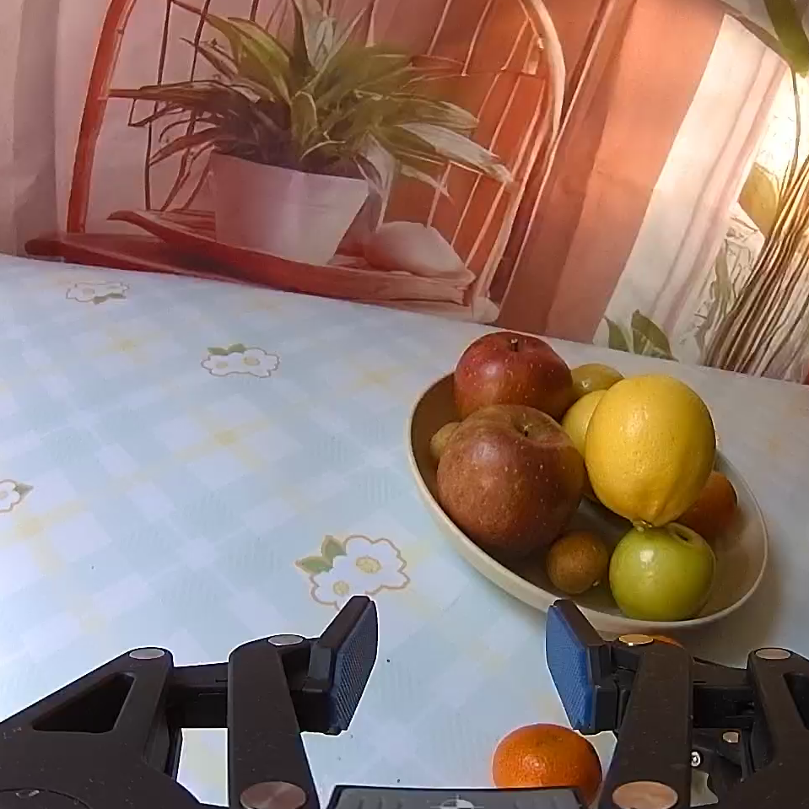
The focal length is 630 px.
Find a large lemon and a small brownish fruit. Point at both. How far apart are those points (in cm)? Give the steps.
Large lemon: at (650, 430), depth ≈ 23.8 cm
Small brownish fruit: at (576, 560), depth ≈ 25.9 cm
Difference across the image ≈ 5.9 cm
Depth difference = 25.9 − 23.8 = 2.1 cm
Straight-line distance = √(difference across the image² + depth difference²) = √(5.9² + 2.1²) = 6.3 cm
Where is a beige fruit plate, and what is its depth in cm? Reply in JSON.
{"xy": [740, 548], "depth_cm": 30.9}
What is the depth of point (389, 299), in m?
0.57
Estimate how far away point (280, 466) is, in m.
0.29
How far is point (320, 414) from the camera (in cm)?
33.2
